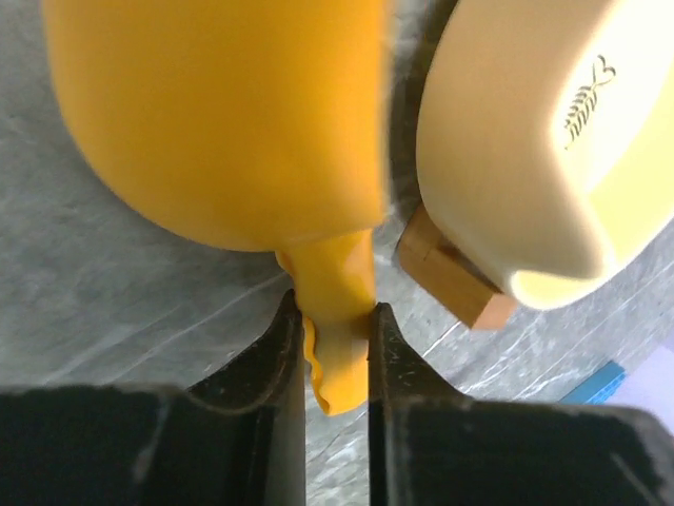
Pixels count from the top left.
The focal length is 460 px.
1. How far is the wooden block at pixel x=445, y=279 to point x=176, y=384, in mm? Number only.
98
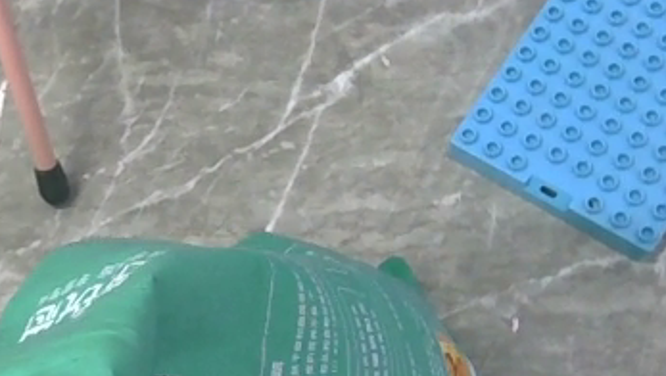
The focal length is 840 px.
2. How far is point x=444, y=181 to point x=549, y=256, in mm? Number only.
76
